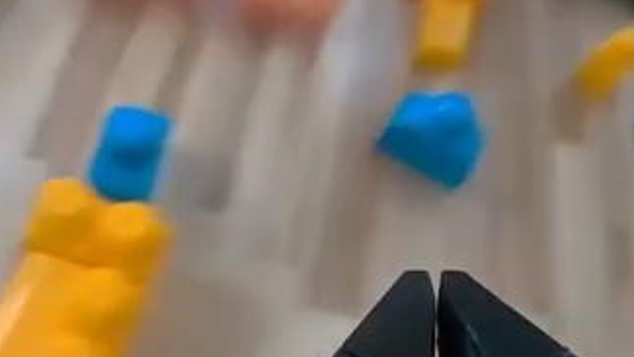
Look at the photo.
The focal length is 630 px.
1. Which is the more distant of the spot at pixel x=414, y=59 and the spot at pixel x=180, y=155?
spot at pixel x=414, y=59
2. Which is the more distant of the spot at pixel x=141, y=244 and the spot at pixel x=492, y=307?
spot at pixel x=141, y=244
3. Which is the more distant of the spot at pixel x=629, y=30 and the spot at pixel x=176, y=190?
spot at pixel x=629, y=30
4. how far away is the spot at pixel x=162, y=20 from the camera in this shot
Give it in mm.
440
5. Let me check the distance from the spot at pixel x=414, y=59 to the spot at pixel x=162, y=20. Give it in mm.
183
